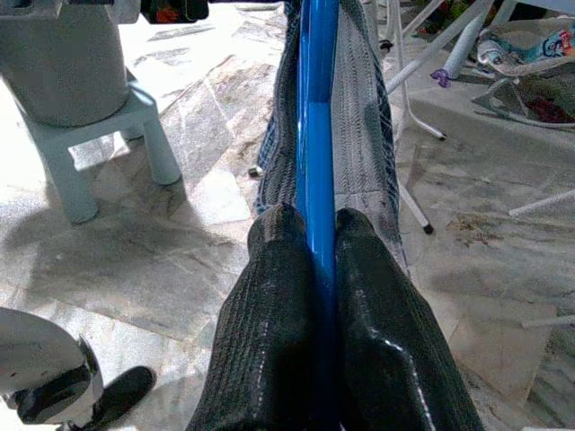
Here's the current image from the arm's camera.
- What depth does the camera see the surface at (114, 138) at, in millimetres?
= 1157
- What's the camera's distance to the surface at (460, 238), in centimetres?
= 102.5
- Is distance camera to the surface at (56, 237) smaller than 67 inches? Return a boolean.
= True
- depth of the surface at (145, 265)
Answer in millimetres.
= 922
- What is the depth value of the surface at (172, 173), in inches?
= 41.3
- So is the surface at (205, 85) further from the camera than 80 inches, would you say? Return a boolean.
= False
